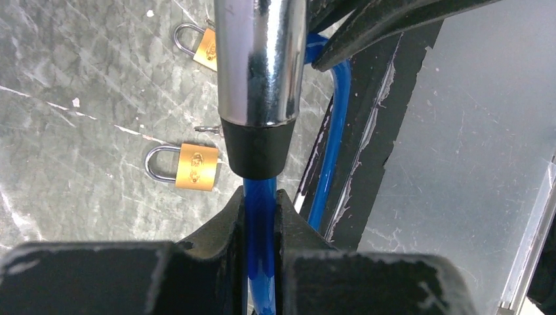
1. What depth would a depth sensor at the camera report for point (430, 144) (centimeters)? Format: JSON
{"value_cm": 43.1}
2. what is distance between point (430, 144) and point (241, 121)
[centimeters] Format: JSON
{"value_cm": 42.5}
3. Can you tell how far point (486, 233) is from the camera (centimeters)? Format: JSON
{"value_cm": 50.8}
